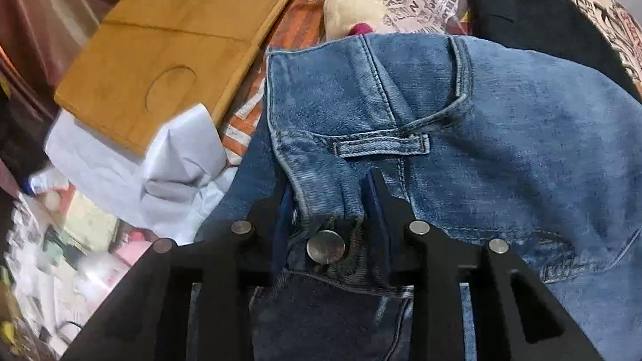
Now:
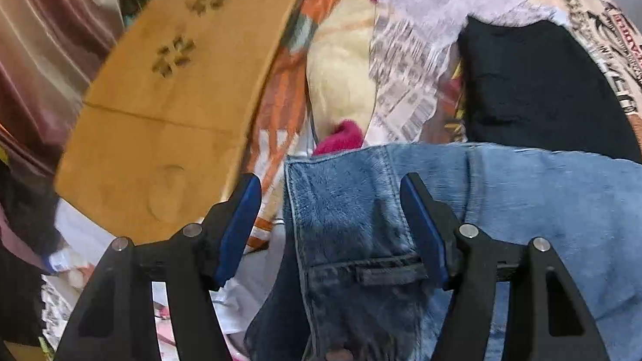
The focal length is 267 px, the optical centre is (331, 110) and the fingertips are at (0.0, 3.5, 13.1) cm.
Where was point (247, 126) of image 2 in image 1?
[260, 38]
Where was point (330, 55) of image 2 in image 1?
out of view
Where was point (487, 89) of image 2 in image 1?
[492, 30]
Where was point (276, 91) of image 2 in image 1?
[292, 21]
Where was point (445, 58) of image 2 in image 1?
[454, 5]
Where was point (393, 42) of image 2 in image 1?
out of view
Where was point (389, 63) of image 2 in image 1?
[402, 3]
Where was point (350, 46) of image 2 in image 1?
out of view
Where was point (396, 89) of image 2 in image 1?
[407, 23]
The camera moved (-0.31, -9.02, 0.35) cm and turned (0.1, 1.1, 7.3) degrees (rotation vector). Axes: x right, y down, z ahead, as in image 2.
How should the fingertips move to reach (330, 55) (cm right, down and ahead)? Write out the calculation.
Match in image 1: out of view, so can't triangulate
Depth by eye ≈ 32.8 cm
Right of the camera ≈ -0.2 cm
Down from the camera ≈ -6.9 cm
From the fingertips = (right, down, depth) - fingertips = (-0.2, -6.9, 32.8) - (0.0, 3.5, 13.1) = (-0.2, -10.4, 19.7) cm
If I closed now, would that point be between the fingertips? no
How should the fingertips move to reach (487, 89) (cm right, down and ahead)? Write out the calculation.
Match in image 1: (492, 30)
Lens distortion: too large to triangulate
Depth by eye ≈ 24.1 cm
Right of the camera ≈ 16.1 cm
Down from the camera ≈ -2.2 cm
From the fingertips = (right, down, depth) - fingertips = (16.1, -2.2, 24.1) - (0.0, 3.5, 13.1) = (16.1, -5.7, 11.0) cm
If I closed now, would that point be between the fingertips? no
